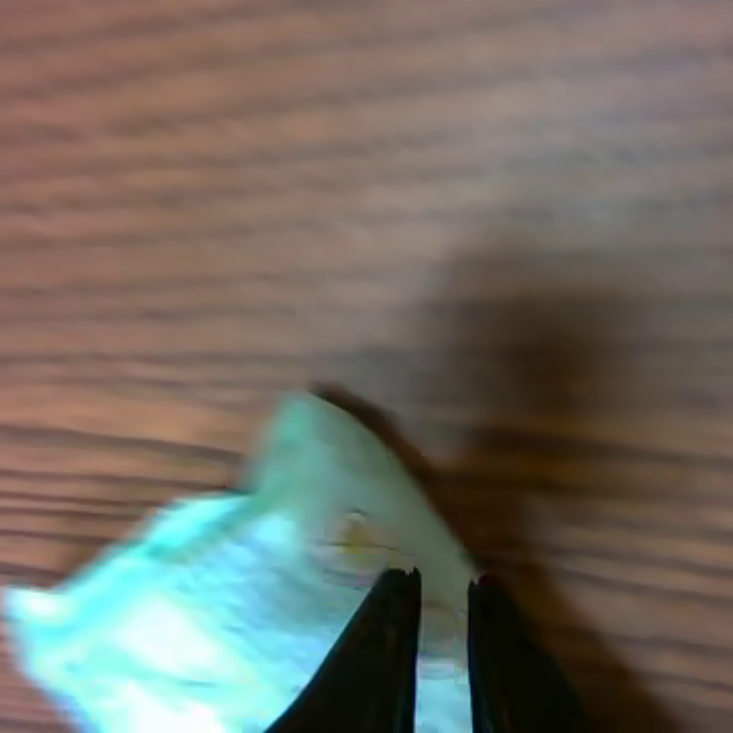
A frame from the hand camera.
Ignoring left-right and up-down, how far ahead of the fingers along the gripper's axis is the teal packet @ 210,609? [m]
About 0.019 meters.

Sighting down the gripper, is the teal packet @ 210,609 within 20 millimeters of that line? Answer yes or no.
No.

